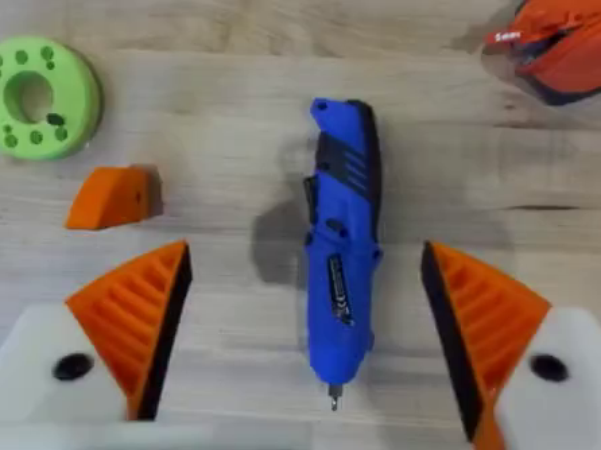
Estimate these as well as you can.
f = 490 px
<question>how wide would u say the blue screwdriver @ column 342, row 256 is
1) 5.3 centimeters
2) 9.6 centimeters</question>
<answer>1</answer>
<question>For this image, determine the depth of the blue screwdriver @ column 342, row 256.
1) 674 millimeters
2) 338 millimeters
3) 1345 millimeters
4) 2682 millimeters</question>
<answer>2</answer>
